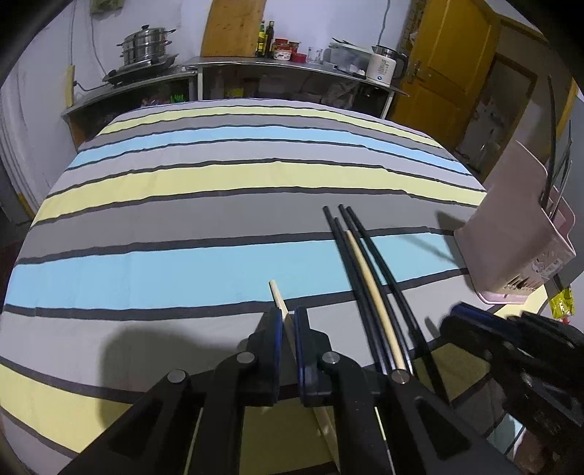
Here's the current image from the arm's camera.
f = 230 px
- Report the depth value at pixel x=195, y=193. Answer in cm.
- Roughly 17.7 centimeters from the viewpoint.
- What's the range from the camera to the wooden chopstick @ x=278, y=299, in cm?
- Estimated at 13.5 centimeters.
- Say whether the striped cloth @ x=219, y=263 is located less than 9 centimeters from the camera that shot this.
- nope
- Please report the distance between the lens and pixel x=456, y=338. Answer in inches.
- It's about 4.0 inches away.
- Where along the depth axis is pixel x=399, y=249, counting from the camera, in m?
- It's 0.176 meters away.
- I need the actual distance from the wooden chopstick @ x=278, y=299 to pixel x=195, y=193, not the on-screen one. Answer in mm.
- I get 118 millimeters.
